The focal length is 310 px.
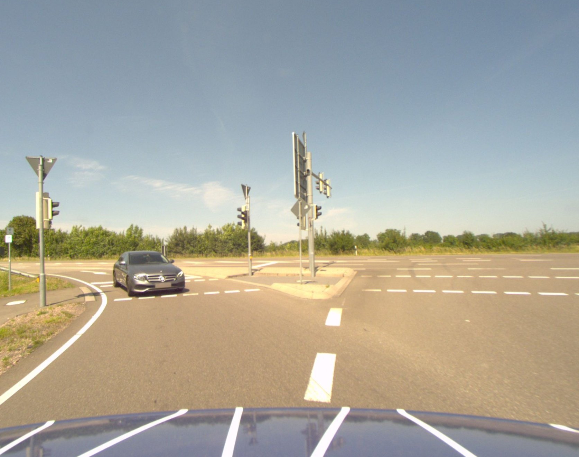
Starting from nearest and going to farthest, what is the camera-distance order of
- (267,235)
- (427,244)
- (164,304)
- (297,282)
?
(164,304) → (297,282) → (427,244) → (267,235)

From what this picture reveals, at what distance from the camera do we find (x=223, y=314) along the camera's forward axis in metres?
7.46

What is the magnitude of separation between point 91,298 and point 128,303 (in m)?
2.01

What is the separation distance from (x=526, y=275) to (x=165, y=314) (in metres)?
13.9

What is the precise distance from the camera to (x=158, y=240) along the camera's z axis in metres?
47.4

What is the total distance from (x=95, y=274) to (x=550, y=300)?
21.2 metres

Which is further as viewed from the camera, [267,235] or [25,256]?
[25,256]

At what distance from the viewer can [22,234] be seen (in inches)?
2110

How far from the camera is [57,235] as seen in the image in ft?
170

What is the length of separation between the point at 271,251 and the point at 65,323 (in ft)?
118

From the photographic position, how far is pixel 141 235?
163 feet

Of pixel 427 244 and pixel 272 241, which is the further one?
pixel 272 241

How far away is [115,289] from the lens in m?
11.8

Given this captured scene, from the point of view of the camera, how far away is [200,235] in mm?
43778

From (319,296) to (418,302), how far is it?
247 centimetres

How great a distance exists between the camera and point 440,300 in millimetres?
9057

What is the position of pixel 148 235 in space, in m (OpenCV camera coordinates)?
(-22.91, 1.11, 47.65)

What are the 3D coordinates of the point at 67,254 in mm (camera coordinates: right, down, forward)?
(-40061, 4509, 50823)

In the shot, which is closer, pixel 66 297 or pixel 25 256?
pixel 66 297

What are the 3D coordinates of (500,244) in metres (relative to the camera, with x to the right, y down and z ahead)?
(19.99, 1.68, 34.45)

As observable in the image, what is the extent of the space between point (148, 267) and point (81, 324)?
13.1ft

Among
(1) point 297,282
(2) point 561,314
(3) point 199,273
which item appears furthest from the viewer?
(3) point 199,273

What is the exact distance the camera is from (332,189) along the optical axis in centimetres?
2309
